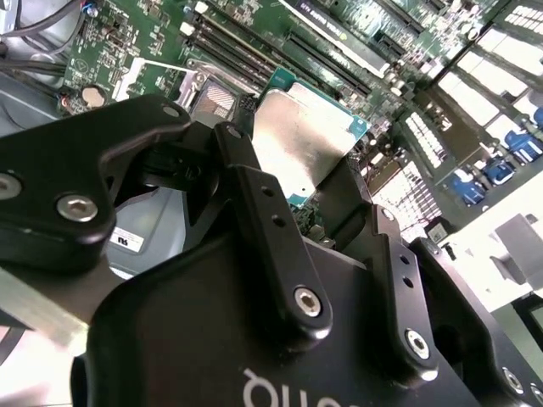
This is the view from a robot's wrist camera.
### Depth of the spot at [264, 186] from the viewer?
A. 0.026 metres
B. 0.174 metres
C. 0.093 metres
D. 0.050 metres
C

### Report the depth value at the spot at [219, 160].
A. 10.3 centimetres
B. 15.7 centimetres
A

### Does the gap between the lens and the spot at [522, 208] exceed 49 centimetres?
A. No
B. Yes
A

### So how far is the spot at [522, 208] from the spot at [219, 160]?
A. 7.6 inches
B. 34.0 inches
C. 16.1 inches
A

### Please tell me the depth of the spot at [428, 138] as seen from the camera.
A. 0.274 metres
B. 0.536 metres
A

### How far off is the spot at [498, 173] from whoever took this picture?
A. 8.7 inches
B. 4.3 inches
A

